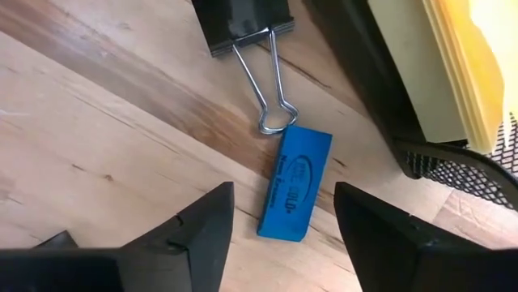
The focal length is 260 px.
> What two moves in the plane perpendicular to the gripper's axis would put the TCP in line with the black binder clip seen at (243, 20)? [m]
left: 0.018 m, up: 0.065 m
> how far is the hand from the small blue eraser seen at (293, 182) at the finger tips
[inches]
0.3 in
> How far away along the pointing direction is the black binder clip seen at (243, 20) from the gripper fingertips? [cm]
0.6 cm
